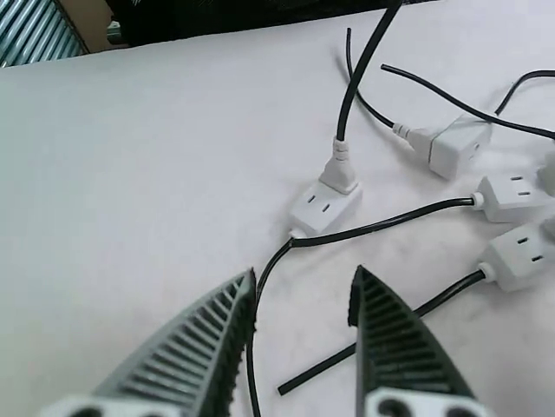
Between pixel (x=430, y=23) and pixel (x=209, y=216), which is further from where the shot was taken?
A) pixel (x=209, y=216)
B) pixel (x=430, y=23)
B
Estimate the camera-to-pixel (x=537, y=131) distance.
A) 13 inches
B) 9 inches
B
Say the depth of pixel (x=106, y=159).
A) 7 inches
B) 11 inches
B
